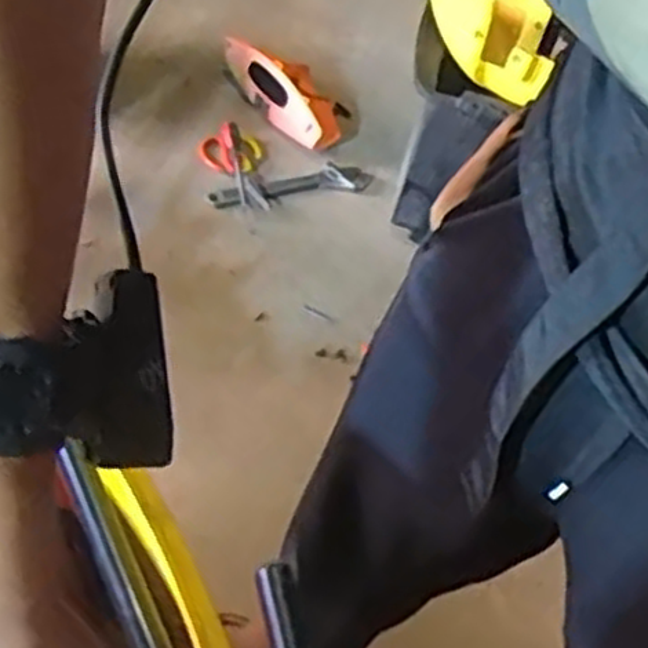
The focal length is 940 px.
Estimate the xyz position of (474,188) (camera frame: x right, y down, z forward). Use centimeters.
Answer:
(8.4, -7.6, 52.9)

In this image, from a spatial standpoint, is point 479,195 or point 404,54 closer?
point 479,195

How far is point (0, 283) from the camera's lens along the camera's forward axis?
270 millimetres

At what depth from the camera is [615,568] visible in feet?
1.488

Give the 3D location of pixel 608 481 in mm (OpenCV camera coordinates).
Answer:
(122, 67, 428)

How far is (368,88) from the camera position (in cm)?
187.9

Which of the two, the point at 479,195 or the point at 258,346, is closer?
the point at 479,195

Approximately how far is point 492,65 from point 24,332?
1159mm

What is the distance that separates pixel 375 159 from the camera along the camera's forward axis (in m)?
1.670

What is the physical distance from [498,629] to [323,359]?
413 mm

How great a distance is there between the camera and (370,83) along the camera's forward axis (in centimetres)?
188.8

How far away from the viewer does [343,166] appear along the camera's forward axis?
5.394ft

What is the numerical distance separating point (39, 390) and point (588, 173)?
252 millimetres

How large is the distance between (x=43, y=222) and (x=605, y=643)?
0.358 meters

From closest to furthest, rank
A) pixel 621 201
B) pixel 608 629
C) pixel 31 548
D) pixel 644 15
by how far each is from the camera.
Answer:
pixel 644 15 → pixel 31 548 → pixel 621 201 → pixel 608 629

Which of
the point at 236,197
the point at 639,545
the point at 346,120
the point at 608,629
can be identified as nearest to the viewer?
the point at 639,545

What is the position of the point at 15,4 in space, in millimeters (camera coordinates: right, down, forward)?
(-87, -91, 253)

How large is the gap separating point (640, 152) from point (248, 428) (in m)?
0.927

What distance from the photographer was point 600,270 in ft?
1.279

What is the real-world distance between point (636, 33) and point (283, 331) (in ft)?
3.756

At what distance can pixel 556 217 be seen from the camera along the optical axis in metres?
0.427

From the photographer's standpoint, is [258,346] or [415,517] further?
[258,346]

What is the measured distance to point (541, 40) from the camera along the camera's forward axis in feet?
4.629
